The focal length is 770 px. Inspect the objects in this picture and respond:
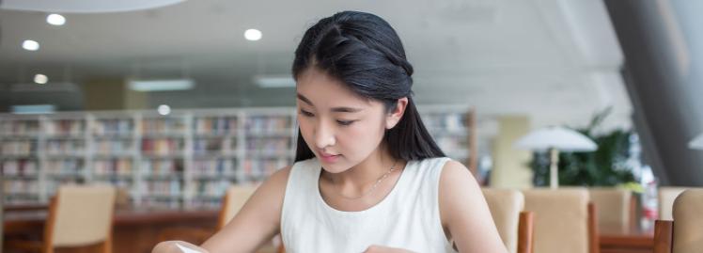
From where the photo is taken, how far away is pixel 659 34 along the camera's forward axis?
5.95 meters

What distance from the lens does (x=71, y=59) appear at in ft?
18.1

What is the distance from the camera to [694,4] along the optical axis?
4766 mm

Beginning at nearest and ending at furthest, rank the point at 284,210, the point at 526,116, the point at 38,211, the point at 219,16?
the point at 284,210
the point at 219,16
the point at 38,211
the point at 526,116

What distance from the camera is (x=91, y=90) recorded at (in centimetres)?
905

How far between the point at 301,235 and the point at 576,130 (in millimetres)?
7392

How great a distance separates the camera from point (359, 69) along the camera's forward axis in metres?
1.00

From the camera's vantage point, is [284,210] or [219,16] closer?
[284,210]

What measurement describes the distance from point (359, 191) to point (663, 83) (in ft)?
19.7

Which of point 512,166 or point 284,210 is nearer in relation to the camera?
point 284,210

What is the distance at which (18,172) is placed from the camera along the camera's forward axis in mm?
8789

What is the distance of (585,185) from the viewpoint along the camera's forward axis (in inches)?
320

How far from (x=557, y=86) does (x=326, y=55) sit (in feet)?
39.1

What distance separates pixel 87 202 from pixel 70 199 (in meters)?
0.11

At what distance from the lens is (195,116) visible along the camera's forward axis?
9.41 m

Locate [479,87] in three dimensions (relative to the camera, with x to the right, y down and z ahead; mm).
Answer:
(1999, -600, 11953)

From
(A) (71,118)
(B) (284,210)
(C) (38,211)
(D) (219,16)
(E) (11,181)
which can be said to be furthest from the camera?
(A) (71,118)

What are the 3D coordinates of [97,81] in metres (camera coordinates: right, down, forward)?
(-2.73, -0.49, 8.25)

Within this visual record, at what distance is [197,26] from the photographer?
184 inches

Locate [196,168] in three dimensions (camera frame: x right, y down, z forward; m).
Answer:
(-1.93, 0.53, 9.55)

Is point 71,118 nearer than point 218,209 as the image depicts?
No

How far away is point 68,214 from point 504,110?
14.3 meters

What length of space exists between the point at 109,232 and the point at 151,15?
133cm
